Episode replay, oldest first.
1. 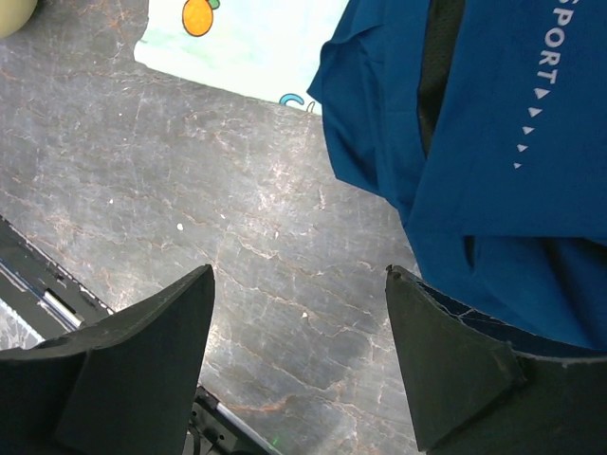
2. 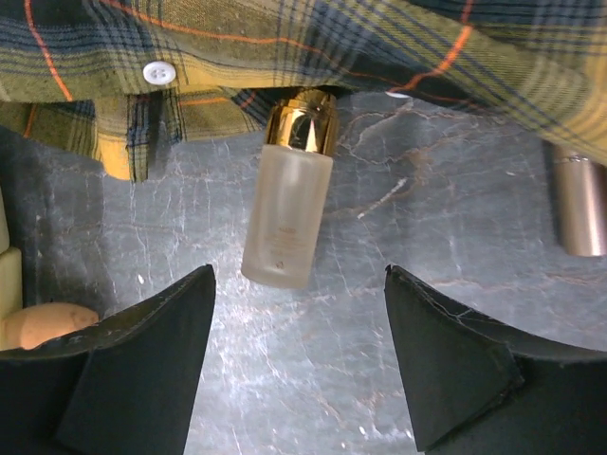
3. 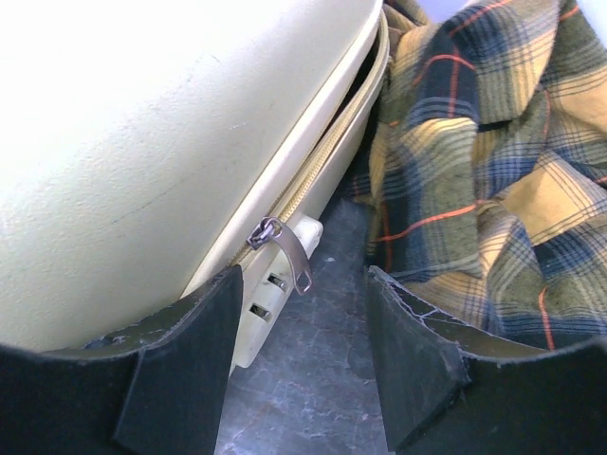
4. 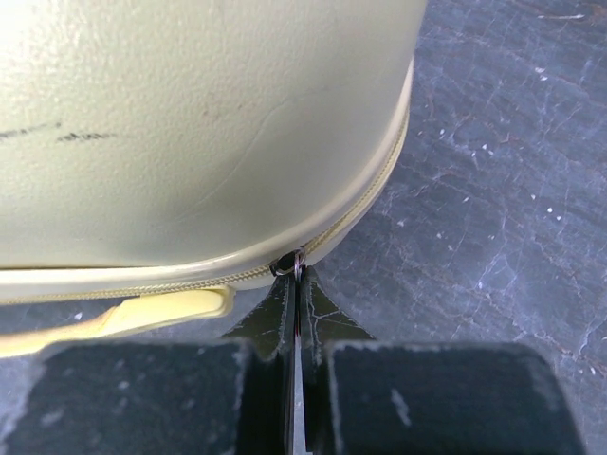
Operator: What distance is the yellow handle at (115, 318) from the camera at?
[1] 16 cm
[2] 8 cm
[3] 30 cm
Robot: [1] 16 cm
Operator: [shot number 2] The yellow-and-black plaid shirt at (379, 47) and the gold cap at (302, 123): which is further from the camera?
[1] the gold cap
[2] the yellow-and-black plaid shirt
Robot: [1] the gold cap
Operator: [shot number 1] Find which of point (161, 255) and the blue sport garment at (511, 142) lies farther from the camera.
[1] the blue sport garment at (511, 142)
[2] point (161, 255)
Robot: [2] point (161, 255)
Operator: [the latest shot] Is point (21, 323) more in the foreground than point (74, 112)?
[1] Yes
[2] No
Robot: [2] No
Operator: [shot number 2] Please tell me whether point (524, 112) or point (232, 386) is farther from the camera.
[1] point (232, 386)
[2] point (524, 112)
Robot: [1] point (232, 386)
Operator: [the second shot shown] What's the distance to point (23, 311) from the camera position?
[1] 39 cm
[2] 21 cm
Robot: [2] 21 cm
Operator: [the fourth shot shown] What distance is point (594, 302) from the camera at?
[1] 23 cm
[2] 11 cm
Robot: [1] 23 cm
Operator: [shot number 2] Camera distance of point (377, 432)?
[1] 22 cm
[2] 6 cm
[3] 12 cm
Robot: [1] 22 cm
